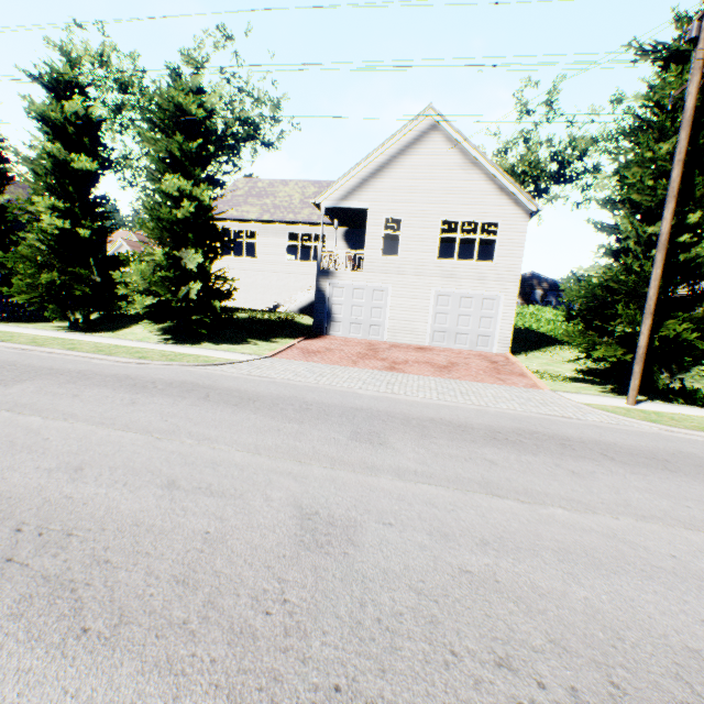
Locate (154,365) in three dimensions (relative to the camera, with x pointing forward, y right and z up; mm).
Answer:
(10453, -5864, -408)

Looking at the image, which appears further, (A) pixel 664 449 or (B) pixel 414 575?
(A) pixel 664 449

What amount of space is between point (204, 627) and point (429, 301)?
1685 centimetres

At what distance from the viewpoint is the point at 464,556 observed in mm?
3434

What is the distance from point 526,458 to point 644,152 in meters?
10.7

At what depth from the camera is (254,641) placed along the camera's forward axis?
7.92 feet

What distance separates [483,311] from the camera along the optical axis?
17547 mm

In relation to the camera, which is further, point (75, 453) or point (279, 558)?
point (75, 453)

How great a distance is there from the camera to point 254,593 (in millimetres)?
2803

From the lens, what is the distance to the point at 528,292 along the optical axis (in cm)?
4312

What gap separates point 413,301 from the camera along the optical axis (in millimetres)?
18094

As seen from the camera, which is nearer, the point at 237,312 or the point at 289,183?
the point at 237,312

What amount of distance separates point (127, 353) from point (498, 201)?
1690 centimetres

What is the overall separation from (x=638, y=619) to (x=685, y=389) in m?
12.6

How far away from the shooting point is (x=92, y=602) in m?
2.61

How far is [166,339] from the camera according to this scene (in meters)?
15.2

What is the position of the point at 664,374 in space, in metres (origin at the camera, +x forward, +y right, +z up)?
(10.98, 9.76, -0.70)

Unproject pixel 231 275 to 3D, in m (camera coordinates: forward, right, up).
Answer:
(25.22, -8.63, 5.48)

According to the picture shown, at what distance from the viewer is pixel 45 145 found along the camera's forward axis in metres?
14.4

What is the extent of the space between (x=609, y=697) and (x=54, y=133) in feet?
72.6

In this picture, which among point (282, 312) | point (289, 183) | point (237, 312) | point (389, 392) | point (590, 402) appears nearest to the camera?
point (389, 392)

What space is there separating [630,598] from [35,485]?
6.12 meters

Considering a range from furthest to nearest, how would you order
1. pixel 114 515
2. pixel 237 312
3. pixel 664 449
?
pixel 237 312 → pixel 664 449 → pixel 114 515
